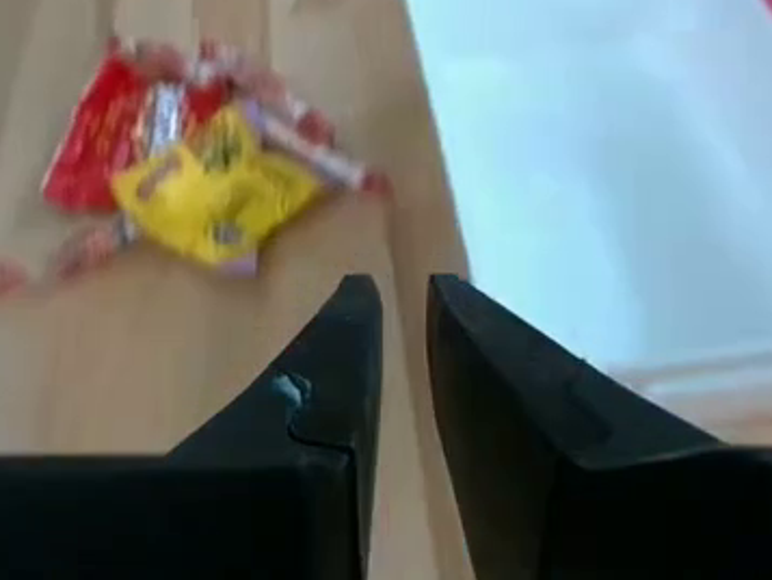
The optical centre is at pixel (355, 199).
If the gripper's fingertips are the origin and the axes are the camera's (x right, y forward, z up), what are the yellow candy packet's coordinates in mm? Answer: [-66, 166, 17]
